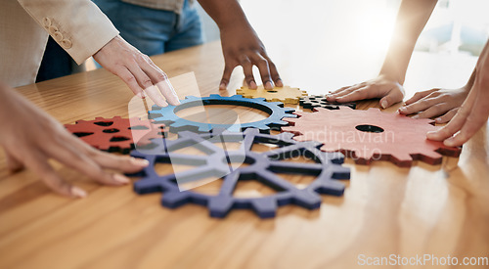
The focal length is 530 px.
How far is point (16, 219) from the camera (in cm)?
66.8
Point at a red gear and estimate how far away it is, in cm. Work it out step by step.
Location: (370, 136)
Edge pixels: (284, 118), (460, 150)
Size in pixels = sqrt((460 - 284)^2 + (150 - 118)^2) = 179 px
Actual size: about 30.2 cm
Depth = focal length * actual size / size in pixels = 530 * 30.2 / 179 = 89.4 cm
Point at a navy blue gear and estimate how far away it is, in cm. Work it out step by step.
Location: (252, 171)
Edge pixels: (139, 173), (348, 173)
Size in pixels = 348 - 139 = 209 px
Actual size: about 29.8 cm
Depth = focal length * actual size / size in pixels = 530 * 29.8 / 209 = 75.6 cm
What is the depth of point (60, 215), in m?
0.68
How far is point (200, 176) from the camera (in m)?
0.75
